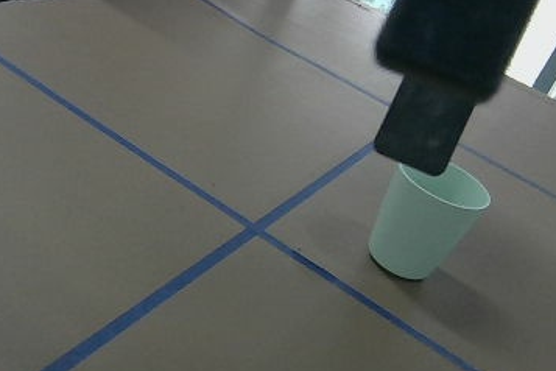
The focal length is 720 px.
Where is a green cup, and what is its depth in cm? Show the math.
Pixel: (427, 211)
Edges: (379, 264), (458, 166)
Size in the image = √((458 - 379)² + (264 - 166)²) = 126 px
Actual size ≈ 10.5 cm
Depth = focal length · actual size / size in the image = 720 · 10.5 / 126 = 60.0 cm
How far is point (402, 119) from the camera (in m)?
0.199
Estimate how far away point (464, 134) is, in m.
0.911
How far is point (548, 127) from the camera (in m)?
1.039
